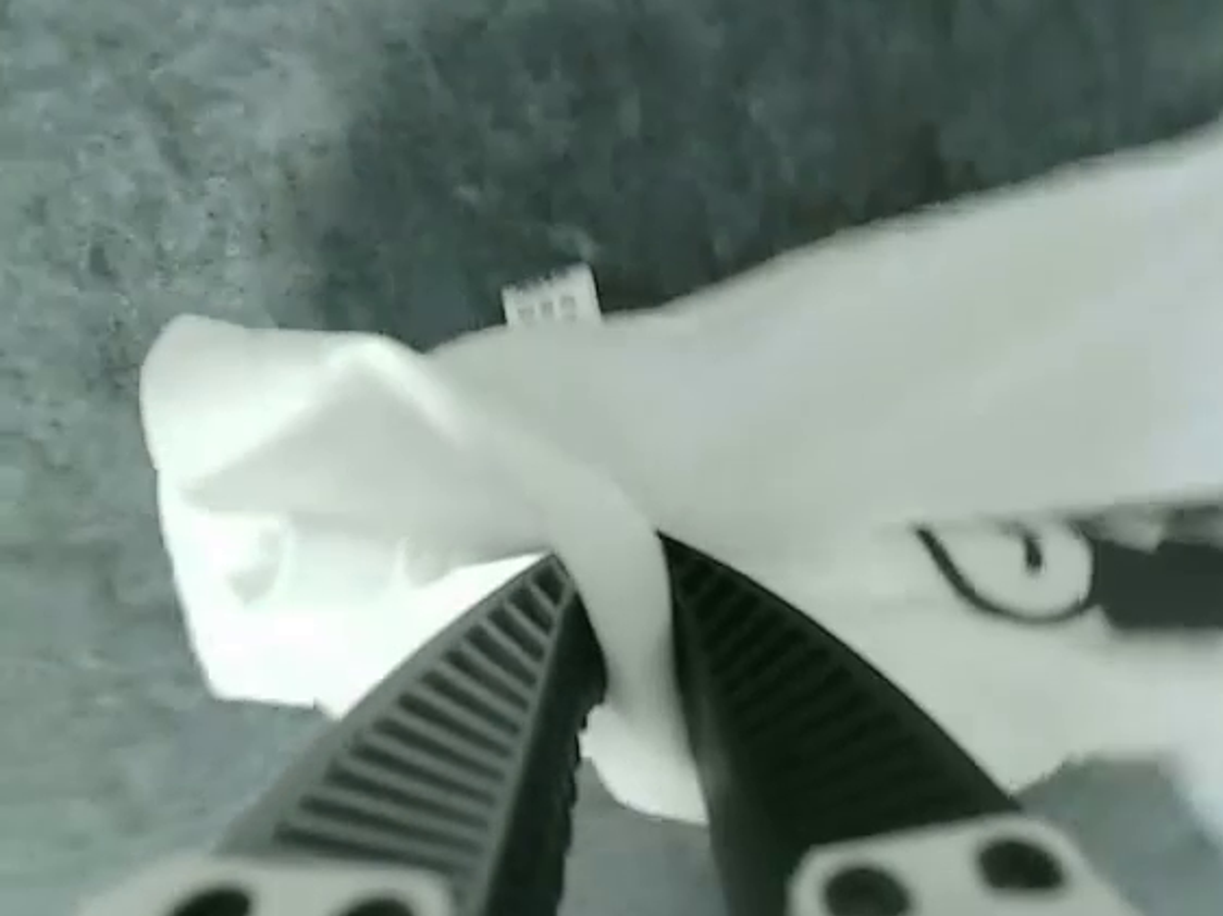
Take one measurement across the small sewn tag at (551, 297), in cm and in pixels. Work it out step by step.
Real size ≈ 1.6 cm
Opposite edges: (503, 306), (595, 290)
Size in the image = √((595 - 503)² + (306 - 290)²) = 93 px
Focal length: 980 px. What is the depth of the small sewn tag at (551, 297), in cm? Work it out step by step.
Distance from the camera = focal length × real size / size in the image = 980 × 1.6 / 93 = 16.9 cm
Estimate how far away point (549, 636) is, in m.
0.11
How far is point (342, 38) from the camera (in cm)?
14.5
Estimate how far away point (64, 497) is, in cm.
17.5
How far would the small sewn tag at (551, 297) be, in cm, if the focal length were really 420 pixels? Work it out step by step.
Distance from the camera = focal length × real size / size in the image = 420 × 1.6 / 93 = 7.2 cm
